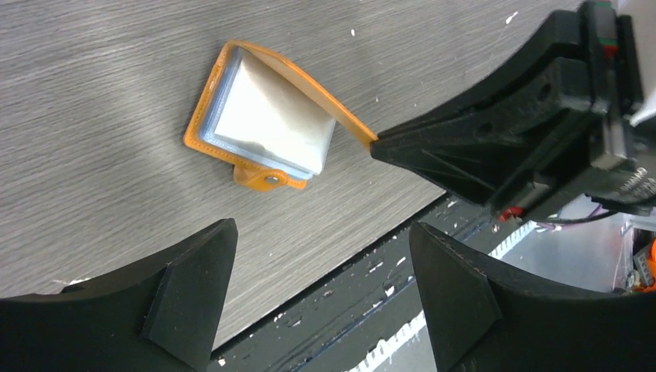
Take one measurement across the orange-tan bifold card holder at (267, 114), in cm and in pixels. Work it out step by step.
Physical size ≈ 10.1 cm
Edges: (208, 80), (323, 167)
Size in pixels = √((323 - 208)² + (167 - 80)²) = 144 px
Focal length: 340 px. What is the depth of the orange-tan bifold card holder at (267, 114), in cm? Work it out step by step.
Distance from the camera = focal length · physical size / size in pixels = 340 · 10.1 / 144 = 23.8 cm
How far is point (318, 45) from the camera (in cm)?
27.4
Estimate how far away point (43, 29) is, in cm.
18.8
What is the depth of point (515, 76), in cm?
15.5
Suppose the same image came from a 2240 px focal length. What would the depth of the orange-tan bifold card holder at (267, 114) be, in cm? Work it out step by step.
Distance from the camera = focal length · physical size / size in pixels = 2240 · 10.1 / 144 = 157.1 cm
